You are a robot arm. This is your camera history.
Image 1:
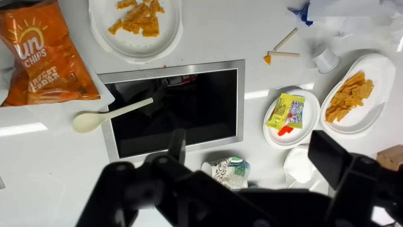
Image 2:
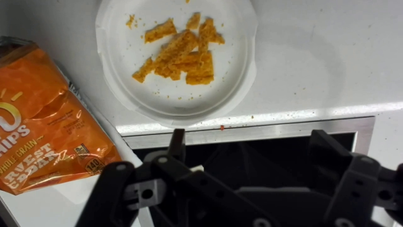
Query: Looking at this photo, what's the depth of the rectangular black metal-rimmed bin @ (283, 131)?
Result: 0.255 m
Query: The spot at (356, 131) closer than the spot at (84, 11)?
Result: no
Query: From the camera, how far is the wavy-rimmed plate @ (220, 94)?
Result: 0.233 m
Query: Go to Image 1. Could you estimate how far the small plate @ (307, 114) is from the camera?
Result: 0.552 m
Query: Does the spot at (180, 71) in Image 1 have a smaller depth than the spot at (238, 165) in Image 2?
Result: no
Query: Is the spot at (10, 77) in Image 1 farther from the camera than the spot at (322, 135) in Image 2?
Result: yes
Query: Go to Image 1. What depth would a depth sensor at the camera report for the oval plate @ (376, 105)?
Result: 0.611 m
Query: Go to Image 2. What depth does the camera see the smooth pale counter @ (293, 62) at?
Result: 0.222 m
